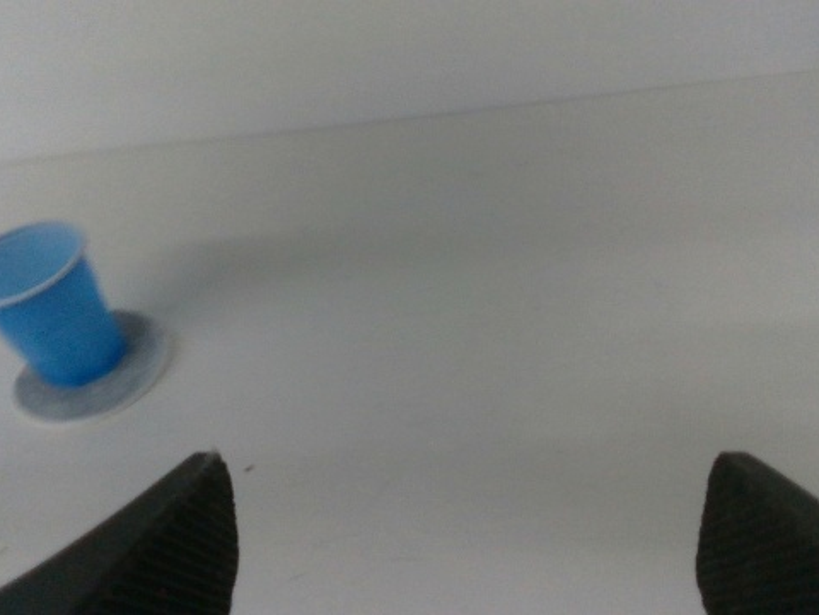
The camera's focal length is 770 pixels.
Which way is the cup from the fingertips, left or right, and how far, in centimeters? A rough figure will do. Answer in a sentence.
With respect to the gripper tips, the lateral displacement of the cup is 22cm to the left.
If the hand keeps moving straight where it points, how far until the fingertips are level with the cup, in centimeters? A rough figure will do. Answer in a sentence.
The cup lies ahead of the gripper tips, along the gripper axis, by 30cm.
